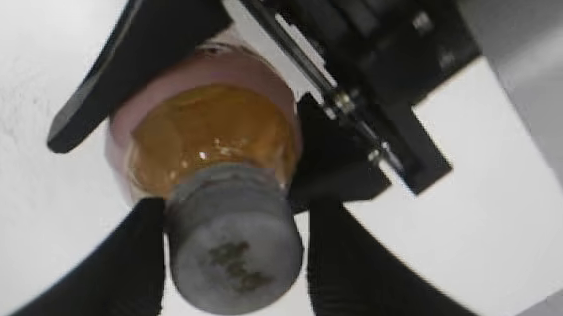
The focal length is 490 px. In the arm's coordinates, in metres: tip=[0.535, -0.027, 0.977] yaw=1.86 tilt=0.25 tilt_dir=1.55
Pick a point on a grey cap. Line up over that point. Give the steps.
Grey cap: pixel (235, 257)
Spot straight below the gripper: (240, 236)
Gap right in the picture: about -0.007 m
Gap up in the picture: about 0.011 m (measured parallel to the ground, though from here the point appears below the landing spot)
Picture right, in the arm's axes = (cos(yaw), sin(yaw)) = (cos(1.86), sin(1.86)) = (-0.285, 0.958)
Picture up, in the arm's axes = (-sin(yaw), cos(yaw)) = (-0.958, -0.285)
Move = gap right * picture right + gap up * picture up = -0.007 * (-0.285, 0.958) + 0.011 * (-0.958, -0.285) = (-0.009, -0.010) m
New position = tip + move = (0.535, -0.027) + (-0.009, -0.010) = (0.526, -0.037) m
Length of the move = sqrt((-0.009)^2 + (-0.010)^2) = 0.013 m
Lined up to begin with (within 0.02 m)? 0.013 < 0.02, so yes
